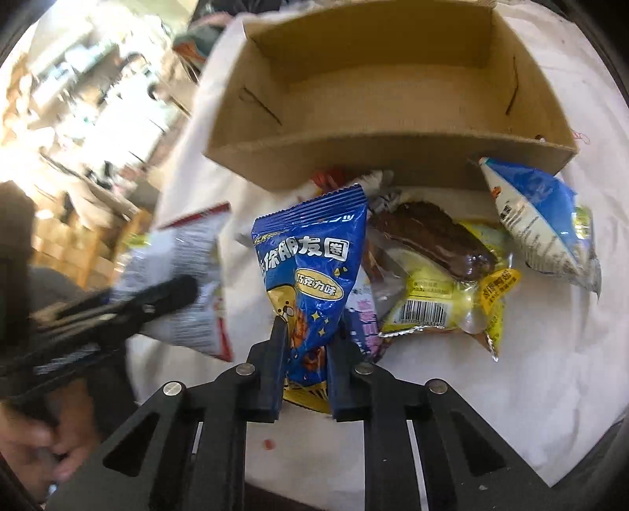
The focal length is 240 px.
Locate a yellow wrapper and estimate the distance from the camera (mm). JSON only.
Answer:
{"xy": [429, 303], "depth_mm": 120}

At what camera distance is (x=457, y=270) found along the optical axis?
0.116m

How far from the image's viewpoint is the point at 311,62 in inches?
8.68

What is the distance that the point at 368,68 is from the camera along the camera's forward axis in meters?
0.217

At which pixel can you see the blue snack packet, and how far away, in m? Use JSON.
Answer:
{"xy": [315, 275], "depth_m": 0.098}

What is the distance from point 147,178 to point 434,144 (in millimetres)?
2354

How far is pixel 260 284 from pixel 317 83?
26.3 centimetres

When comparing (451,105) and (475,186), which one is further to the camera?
(451,105)

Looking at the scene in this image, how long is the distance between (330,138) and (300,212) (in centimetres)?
5.2

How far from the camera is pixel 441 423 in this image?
1.95 inches

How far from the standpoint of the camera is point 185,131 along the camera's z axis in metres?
0.372

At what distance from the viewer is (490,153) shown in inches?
3.75

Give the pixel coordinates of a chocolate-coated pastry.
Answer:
(433, 240)

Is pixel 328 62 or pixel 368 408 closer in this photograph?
pixel 368 408

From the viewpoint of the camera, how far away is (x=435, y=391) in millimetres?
63

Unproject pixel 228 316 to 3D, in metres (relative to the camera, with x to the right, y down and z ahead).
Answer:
(-0.075, 0.054, 0.230)

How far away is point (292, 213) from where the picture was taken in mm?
113

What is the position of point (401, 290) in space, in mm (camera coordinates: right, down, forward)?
(57, 17, 133)

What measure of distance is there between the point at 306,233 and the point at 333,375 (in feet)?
0.194

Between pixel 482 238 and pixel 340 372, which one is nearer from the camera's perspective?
pixel 340 372
